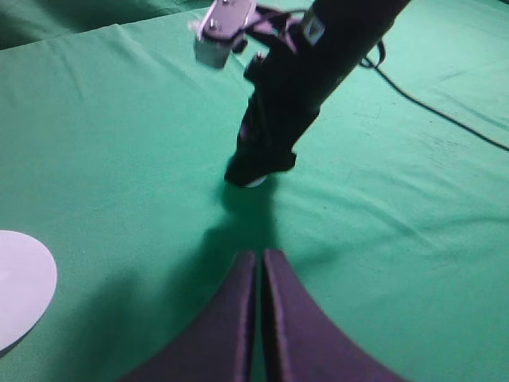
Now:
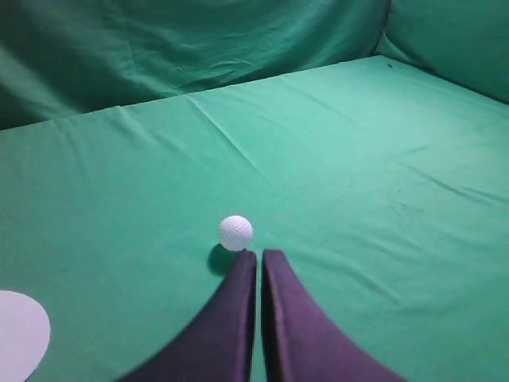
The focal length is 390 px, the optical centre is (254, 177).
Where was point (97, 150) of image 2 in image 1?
[95, 74]
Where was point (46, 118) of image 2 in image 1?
[38, 38]
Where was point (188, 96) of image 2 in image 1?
[194, 13]
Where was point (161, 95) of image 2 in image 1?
[164, 12]
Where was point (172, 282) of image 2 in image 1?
[184, 221]
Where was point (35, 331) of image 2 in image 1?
[39, 272]
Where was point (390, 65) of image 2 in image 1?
out of view
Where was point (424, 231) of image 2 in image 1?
[458, 168]
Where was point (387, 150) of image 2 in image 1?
[419, 76]
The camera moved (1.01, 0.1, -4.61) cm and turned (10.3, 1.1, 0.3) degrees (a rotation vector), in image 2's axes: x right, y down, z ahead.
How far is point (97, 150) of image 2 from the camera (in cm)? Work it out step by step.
Same point in image 1: (95, 74)
Lens distortion: small
With the camera's turn undone = (95, 74) rotated by (-10.3, -1.1, -0.3) degrees = (91, 147)
Parallax in x = 91 - 97 = -6 px, too small to triangulate
Estimated depth ≈ 60.8 cm
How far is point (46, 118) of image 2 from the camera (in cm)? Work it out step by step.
Same point in image 1: (38, 38)
Lens distortion: small
With the camera's turn undone = (38, 38) rotated by (-10.3, -1.1, -0.3) degrees = (38, 113)
Parallax in x = 38 - 46 = -8 px, too small to triangulate
Estimated depth ≈ 68.9 cm
